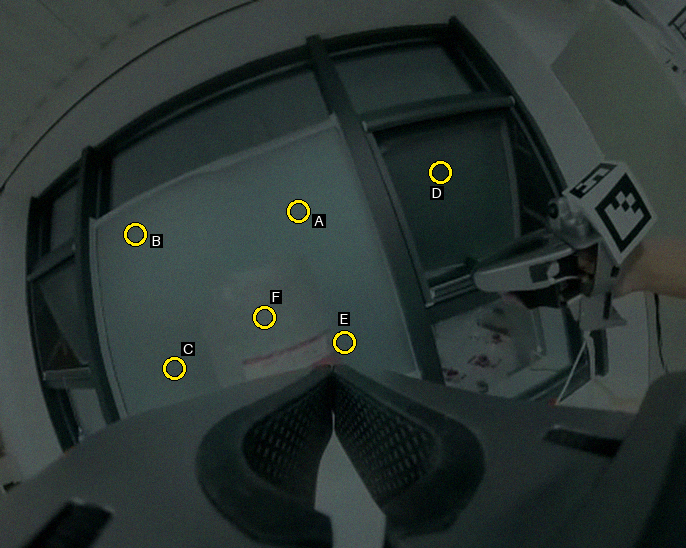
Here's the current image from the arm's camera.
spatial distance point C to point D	1702 mm.
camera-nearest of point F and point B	Point F.
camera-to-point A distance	1031 mm.
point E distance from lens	1001 mm.
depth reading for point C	997 mm.
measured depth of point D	1137 mm.
